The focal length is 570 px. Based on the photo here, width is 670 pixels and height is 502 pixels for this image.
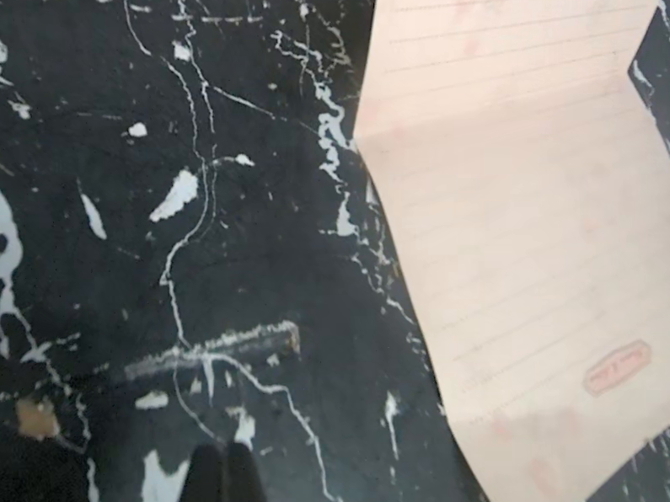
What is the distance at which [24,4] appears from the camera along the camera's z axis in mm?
114

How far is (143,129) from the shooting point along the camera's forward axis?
12.7 cm

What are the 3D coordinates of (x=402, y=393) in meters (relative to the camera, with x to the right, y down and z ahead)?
(0.015, 0.032, 0.156)

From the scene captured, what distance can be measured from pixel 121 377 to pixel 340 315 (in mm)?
56

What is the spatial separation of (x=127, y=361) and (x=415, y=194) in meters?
0.090

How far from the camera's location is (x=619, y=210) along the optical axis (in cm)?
21.7

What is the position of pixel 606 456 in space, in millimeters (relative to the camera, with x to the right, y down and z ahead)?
(74, 52, 191)

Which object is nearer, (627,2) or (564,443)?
(564,443)

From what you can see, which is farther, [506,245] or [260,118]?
[506,245]

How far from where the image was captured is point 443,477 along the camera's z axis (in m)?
0.159

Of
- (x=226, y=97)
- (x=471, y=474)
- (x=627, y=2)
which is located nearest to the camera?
(x=226, y=97)

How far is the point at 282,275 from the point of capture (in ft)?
0.465

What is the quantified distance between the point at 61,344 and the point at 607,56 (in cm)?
20.3

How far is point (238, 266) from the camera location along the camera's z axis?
136 millimetres

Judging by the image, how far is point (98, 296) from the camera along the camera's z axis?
0.117m

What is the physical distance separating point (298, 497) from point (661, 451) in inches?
4.94

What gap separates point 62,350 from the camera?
0.366 ft
